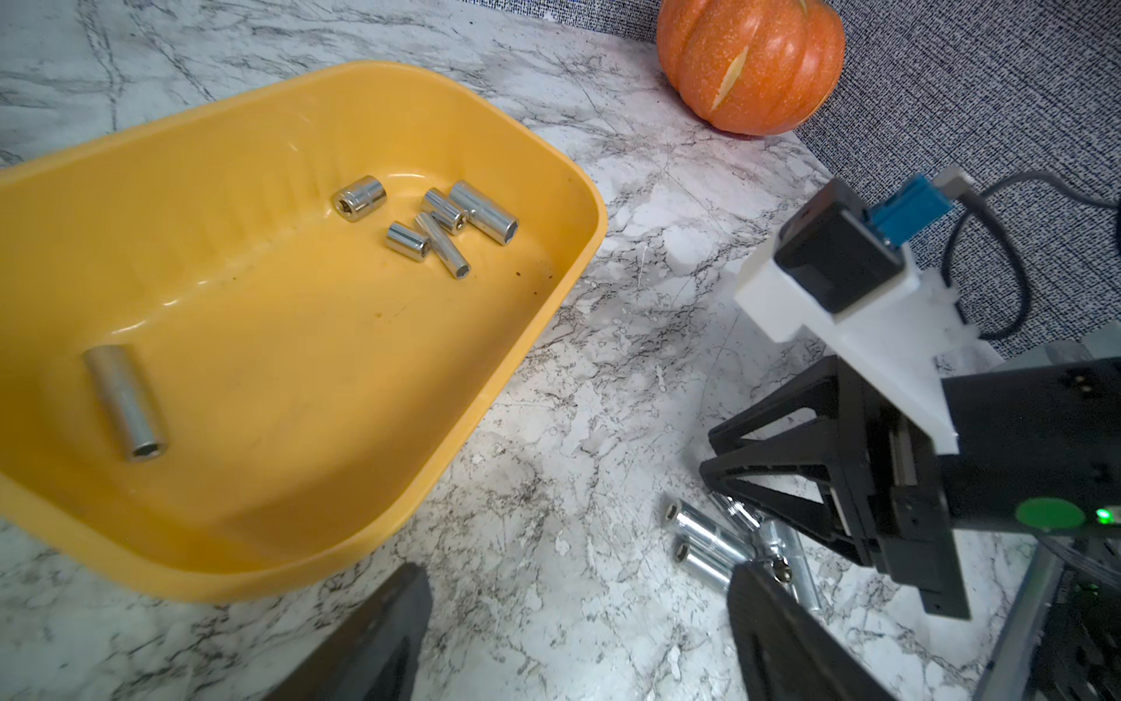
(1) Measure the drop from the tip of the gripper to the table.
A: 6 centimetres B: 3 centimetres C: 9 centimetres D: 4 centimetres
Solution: C
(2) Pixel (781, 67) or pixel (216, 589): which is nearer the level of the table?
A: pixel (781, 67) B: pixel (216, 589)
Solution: B
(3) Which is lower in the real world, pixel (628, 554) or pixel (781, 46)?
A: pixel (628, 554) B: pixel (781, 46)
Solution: A
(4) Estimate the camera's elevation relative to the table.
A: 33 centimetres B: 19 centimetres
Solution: B
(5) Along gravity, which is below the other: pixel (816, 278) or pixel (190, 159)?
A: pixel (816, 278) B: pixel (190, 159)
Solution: B
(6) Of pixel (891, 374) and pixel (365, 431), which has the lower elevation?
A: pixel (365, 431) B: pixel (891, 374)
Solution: A
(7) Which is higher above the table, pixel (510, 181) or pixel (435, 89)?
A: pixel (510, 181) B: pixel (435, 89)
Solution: B
